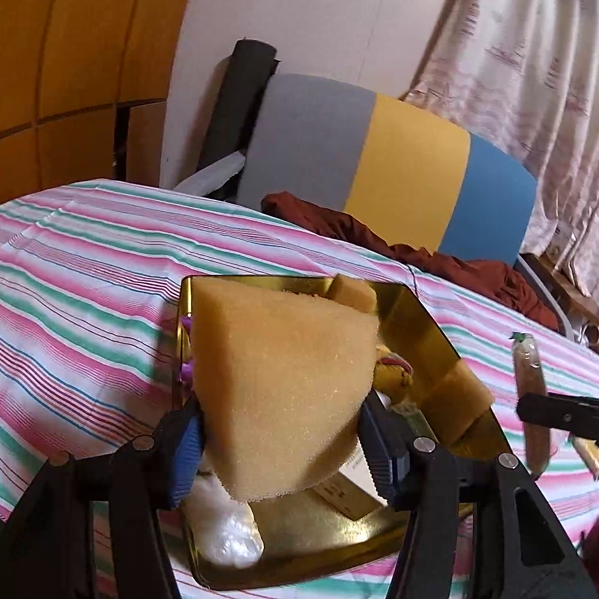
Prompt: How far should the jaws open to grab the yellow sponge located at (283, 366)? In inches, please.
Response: 2.3 inches

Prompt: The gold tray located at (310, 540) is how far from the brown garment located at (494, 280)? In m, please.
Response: 0.729 metres

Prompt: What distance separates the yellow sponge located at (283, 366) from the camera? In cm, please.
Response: 8.6 centimetres

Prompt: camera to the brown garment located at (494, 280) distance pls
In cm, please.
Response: 62.3 centimetres

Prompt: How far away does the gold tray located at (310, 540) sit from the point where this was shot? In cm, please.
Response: 16.7 centimetres

